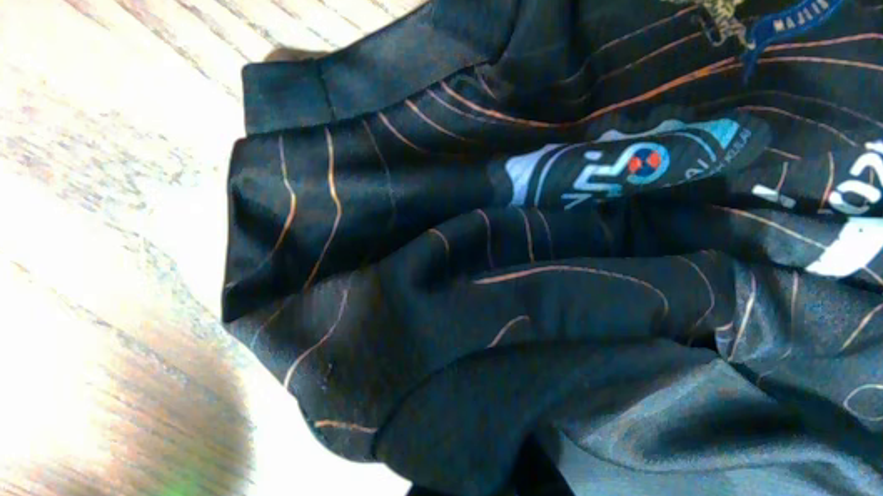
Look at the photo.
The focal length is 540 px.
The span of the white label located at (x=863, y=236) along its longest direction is 17 mm.
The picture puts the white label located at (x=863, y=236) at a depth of 127 mm.
